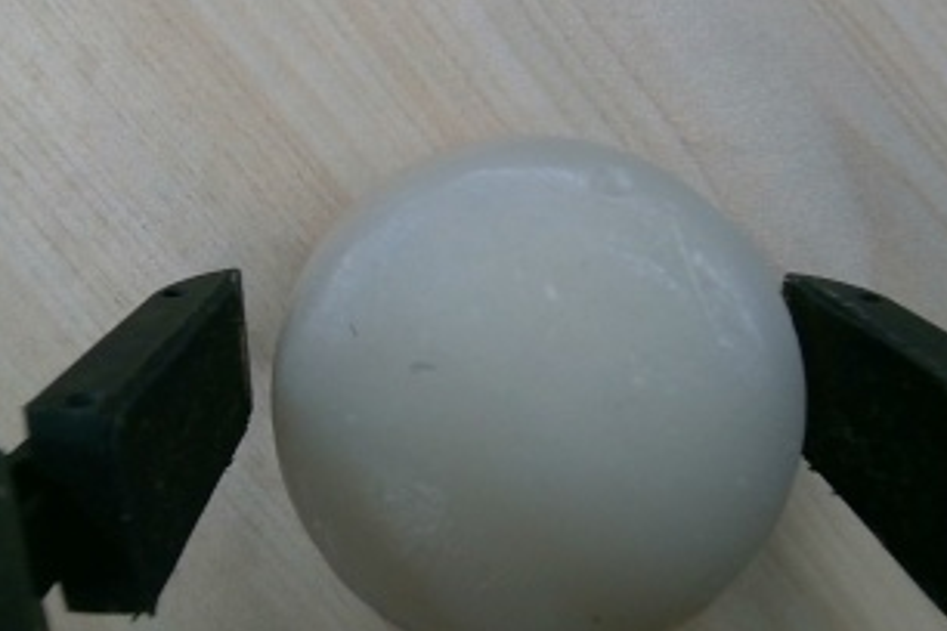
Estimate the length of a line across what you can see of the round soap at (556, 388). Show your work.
Physical span ≈ 6.3 cm
Edge pixels: (273, 388), (803, 388)
Span in the image = 803 - 273 = 530 px
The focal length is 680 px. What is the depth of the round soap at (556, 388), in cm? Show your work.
Distance = focal length × physical span / span in the image = 680 × 6.3 / 530 = 8.1 cm
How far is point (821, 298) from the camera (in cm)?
8.3
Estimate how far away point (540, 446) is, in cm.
7.4
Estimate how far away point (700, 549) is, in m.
0.08
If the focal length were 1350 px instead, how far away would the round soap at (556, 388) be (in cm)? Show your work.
Distance = focal length × physical span / span in the image = 1350 × 6.3 / 530 = 16.0 cm
